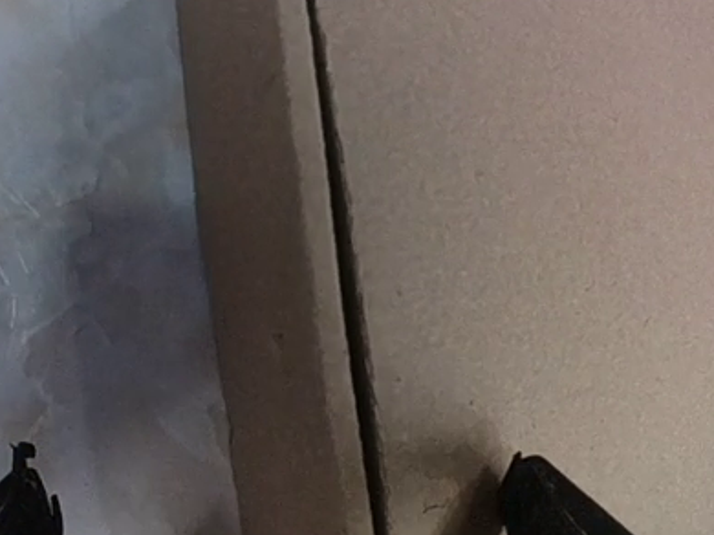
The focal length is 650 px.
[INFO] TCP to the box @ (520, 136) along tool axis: 4.1 centimeters.
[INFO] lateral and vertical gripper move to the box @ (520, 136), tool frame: 4.5 centimeters to the right, 4.5 centimeters up.
